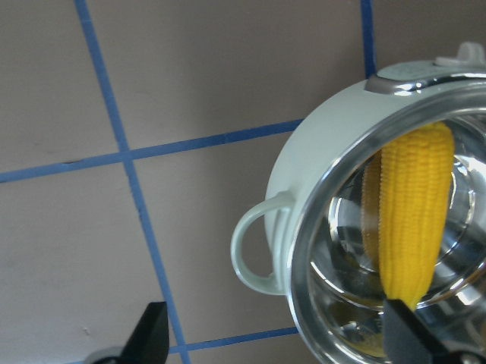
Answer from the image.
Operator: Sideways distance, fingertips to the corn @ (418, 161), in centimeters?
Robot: 11.0 cm to the right
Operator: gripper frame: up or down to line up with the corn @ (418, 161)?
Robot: Up
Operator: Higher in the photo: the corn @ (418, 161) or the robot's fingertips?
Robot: The corn @ (418, 161)
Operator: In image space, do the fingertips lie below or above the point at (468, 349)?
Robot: Above
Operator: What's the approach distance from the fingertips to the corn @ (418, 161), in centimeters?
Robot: Approx. 9.5 cm
